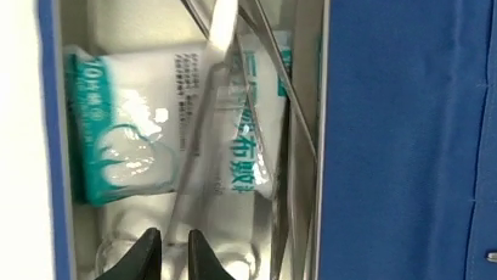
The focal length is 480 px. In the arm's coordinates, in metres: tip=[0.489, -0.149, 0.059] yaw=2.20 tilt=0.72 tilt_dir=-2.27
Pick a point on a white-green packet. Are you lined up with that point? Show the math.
White-green packet: pixel (116, 132)
Spot straight below the gripper: (193, 217)
Gap right in the image ≈ -0.025 m
Gap up in the image ≈ 0.032 m
Image right, in the arm's axes = (cos(yaw), sin(yaw)) = (cos(2.20), sin(2.20)) = (-0.589, 0.808)
Image up, in the arm's axes = (-sin(yaw), cos(yaw)) = (-0.808, -0.589)
Move = gap right * image right + gap up * image up = -0.025 * (-0.589, 0.808) + 0.032 * (-0.808, -0.589) = (-0.011, -0.039) m
Target = tip + move = (0.489, -0.149) + (-0.011, -0.039) = (0.478, -0.188) m
Length of the move = sqrt((-0.011)^2 + (-0.039)^2) = 0.041 m
Lined up (within 0.02 m)? 0.041 >= 0.02, so no
